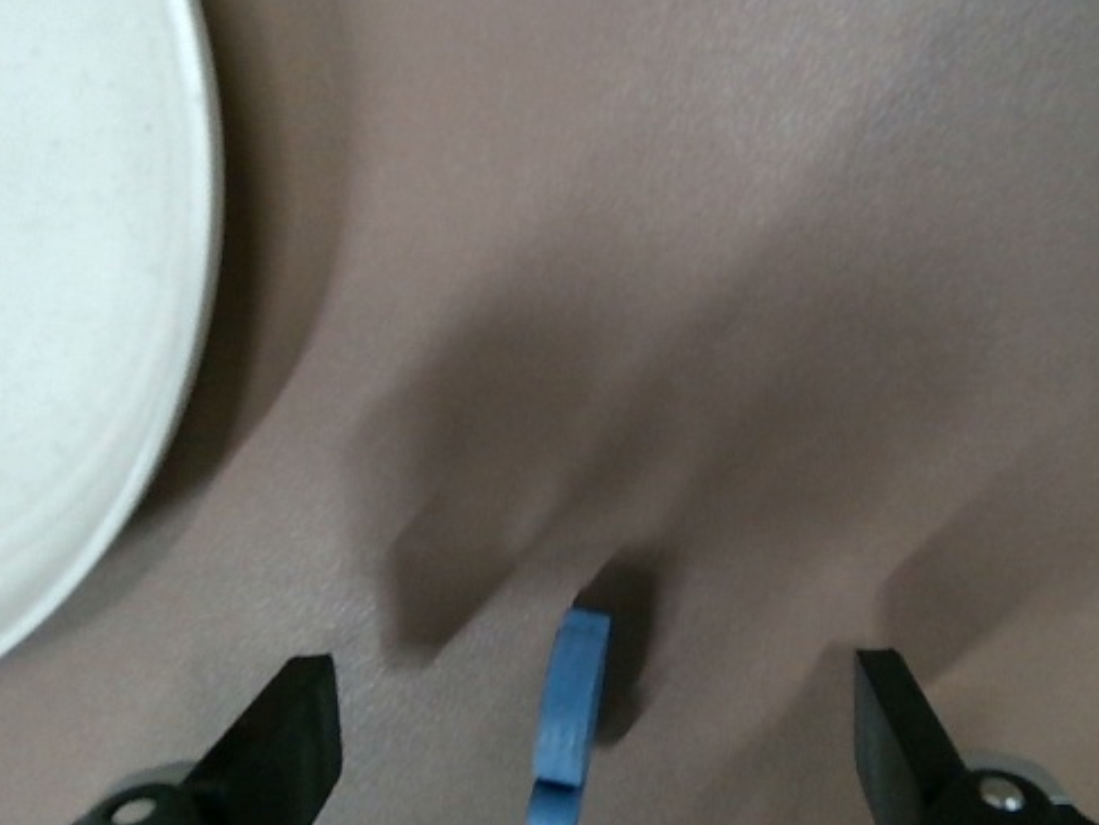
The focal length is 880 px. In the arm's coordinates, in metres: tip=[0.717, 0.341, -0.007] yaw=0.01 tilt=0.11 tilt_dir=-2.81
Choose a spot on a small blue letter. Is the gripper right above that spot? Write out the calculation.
Small blue letter: at (572, 724)
Spot straight below the gripper: (597, 665)
Error right in the picture ~ 0.000 m
Error up in the picture ~ 0.003 m
Picture right, in the arm's axes = (cos(yaw), sin(yaw)) = (cos(0.01), sin(0.01)) = (1.000, 0.010)
Picture up, in the arm's axes = (-sin(yaw), cos(yaw)) = (-0.010, 1.000)
Move = error right * picture right + error up * picture up = 0.000 * (1.000, 0.010) + 0.003 * (-0.010, 1.000) = (0.000, 0.003) m
Target = tip + move = (0.717, 0.341) + (0.000, 0.003) = (0.717, 0.344) m
Length of the move = sqrt(0.000**2 + 0.003**2) = 0.003 m
Lined up (within 0.02 m)? 0.003 < 0.02, so yes
